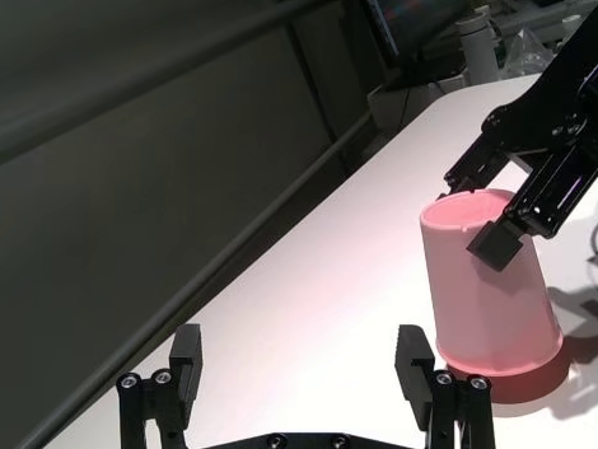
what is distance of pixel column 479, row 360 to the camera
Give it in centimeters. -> 27.2 centimeters.
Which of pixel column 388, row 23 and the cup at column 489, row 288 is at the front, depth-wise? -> The cup at column 489, row 288.
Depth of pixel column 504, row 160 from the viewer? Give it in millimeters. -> 298 millimeters.
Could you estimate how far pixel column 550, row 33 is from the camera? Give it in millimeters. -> 1352 millimeters.
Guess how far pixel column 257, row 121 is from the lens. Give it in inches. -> 51.2 inches.
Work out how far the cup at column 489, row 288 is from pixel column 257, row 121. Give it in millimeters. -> 1104 millimeters.
